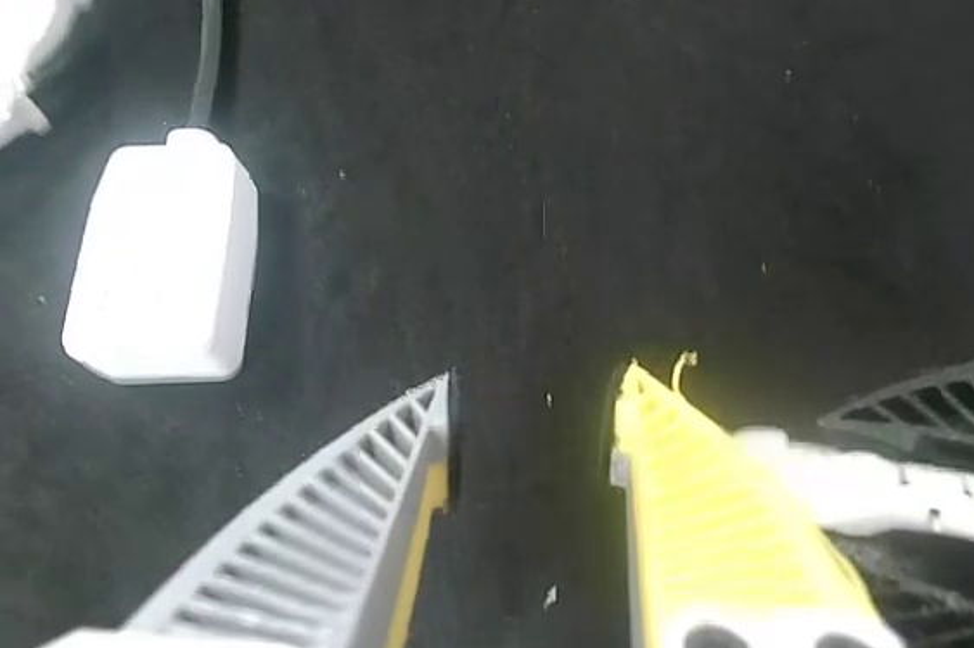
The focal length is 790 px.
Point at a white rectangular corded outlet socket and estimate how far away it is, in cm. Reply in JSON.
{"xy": [165, 258], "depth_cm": 15.3}
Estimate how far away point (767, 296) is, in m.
0.173
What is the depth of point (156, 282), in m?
0.151
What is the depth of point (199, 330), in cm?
14.9
